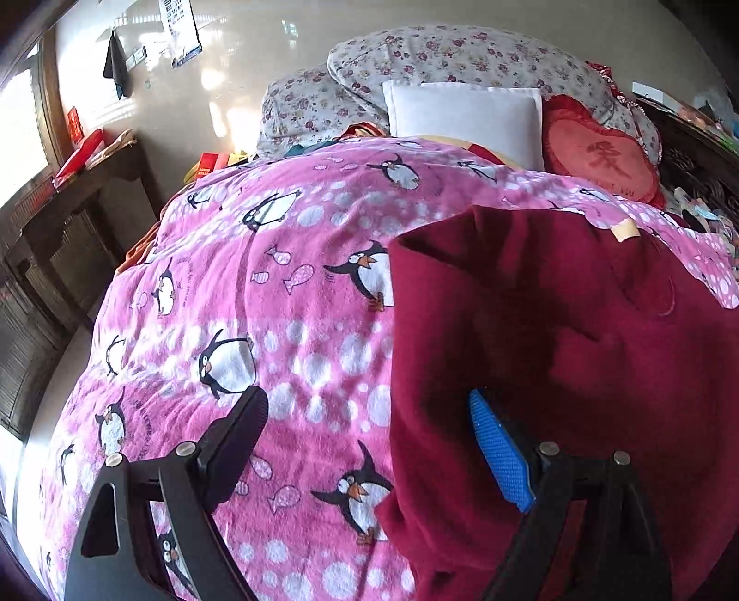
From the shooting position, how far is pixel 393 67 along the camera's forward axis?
1.779 feet

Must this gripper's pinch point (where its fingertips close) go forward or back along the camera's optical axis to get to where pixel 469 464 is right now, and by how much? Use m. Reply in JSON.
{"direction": "back", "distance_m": 0.036}

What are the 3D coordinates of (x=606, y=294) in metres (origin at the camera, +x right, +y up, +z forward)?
(0.155, 0.010, 0.135)

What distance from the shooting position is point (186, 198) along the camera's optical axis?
1.100ft

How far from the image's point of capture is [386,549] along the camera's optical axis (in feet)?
0.354

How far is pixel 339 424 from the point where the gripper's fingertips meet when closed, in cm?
3.7

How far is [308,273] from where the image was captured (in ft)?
0.545

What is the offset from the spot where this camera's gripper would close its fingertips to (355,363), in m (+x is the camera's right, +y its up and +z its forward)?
(-0.007, 0.005, 0.026)

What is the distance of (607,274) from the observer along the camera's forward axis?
13.9cm

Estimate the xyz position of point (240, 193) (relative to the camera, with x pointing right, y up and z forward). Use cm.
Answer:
(-13.4, 12.3, 26.2)

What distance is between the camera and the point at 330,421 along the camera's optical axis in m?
0.148

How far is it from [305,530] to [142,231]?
2.060 meters

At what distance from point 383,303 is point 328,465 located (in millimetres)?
96

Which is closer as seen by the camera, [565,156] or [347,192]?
[347,192]

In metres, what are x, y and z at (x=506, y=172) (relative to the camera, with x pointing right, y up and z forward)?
(0.177, 0.176, 0.300)

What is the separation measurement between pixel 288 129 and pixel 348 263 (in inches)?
28.67

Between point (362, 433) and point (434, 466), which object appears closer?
point (434, 466)

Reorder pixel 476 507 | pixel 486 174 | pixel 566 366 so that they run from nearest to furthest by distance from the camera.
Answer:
pixel 476 507 → pixel 566 366 → pixel 486 174

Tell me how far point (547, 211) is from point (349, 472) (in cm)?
21.6

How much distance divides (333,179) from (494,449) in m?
0.233

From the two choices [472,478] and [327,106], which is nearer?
[472,478]

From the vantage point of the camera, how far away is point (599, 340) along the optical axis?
0.412 ft

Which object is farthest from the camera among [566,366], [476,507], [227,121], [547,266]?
[227,121]

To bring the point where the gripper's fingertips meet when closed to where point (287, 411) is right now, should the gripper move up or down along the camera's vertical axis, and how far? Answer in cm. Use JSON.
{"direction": "down", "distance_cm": 2.3}

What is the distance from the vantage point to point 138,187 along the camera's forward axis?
1.140m

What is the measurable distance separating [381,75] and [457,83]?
0.201m

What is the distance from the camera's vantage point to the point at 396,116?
1.835 feet
